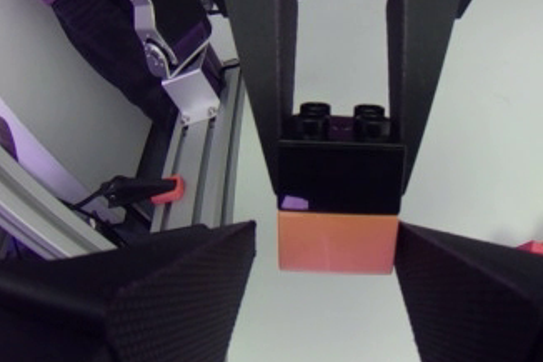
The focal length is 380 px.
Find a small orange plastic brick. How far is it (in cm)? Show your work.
Location: (333, 242)
Endpoints: (279, 240), (395, 245)
Apparent size = sqrt((395 - 279)^2 + (245 - 240)^2) = 116 px
Actual size: about 3.1 cm
Distance = focal length * actual size / apparent size = 380 * 3.1 / 116 = 10.2 cm
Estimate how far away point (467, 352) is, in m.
0.07
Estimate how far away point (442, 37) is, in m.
0.10
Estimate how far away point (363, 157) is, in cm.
9.3
